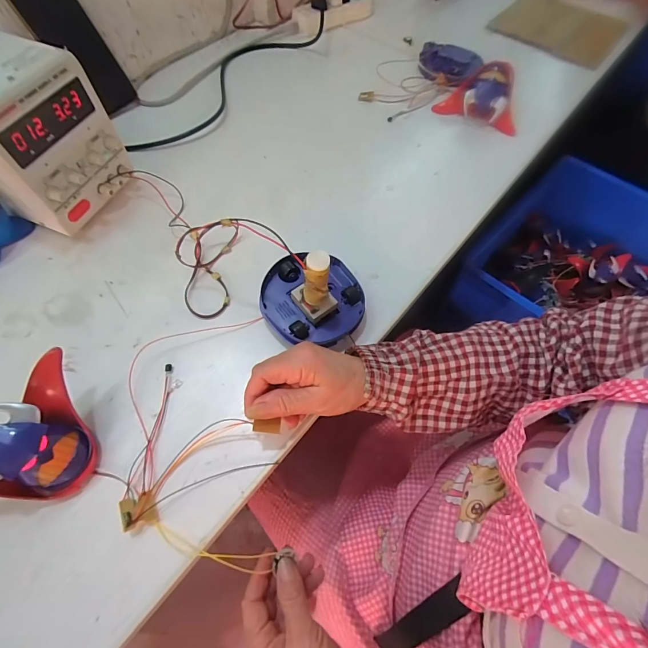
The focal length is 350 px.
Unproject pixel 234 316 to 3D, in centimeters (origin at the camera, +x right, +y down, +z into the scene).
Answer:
(-9.9, -0.9, 39.0)

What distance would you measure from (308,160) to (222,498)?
43.9cm

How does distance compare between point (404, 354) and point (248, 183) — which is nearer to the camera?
point (404, 354)

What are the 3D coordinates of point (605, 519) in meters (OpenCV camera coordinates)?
(0.160, 0.111, 0.199)

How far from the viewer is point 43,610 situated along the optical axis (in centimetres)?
27.2

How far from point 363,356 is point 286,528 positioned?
0.308m

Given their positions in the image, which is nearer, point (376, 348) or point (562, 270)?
point (376, 348)

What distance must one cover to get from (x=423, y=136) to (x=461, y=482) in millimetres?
487

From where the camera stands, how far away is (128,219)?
0.456 metres

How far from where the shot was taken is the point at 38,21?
0.441 metres

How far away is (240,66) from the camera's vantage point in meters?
0.596

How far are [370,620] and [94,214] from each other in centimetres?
57.3

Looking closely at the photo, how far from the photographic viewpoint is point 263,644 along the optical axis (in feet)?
0.895

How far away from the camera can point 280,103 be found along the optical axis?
0.561 metres

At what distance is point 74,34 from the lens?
1.520ft

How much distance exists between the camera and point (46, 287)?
0.400 meters

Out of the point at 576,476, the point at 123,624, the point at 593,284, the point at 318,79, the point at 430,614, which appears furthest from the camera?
the point at 593,284

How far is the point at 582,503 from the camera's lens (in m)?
0.216

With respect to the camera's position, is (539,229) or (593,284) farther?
(539,229)

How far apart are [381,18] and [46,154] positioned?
0.655m

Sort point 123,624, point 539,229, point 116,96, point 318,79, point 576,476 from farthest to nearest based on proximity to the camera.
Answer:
1. point 539,229
2. point 318,79
3. point 116,96
4. point 123,624
5. point 576,476

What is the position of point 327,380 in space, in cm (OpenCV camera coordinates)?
(0.3, 4.7, 29.4)

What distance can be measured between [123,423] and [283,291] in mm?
203
